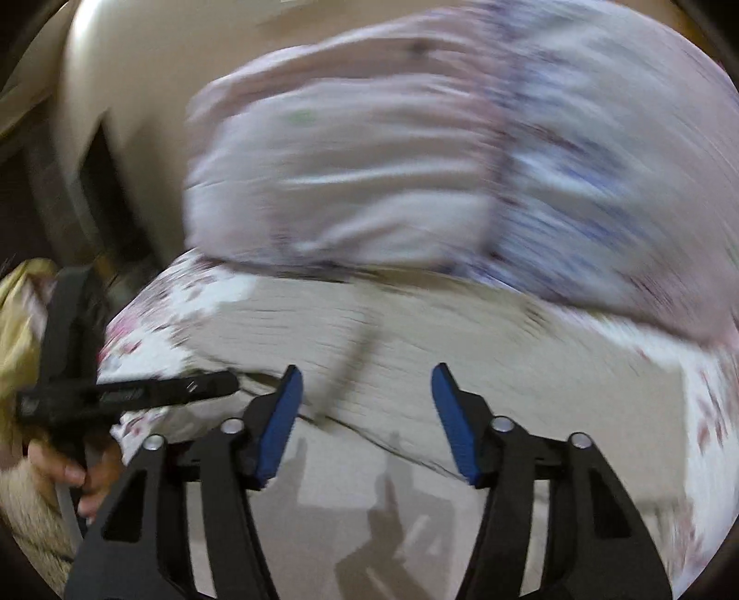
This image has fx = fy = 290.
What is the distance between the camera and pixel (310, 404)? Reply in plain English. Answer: Approximately 23.2 cm.
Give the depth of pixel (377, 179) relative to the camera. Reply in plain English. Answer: About 27.3 cm from the camera.
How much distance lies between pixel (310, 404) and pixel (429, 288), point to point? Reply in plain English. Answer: Estimated: 17.3 cm.
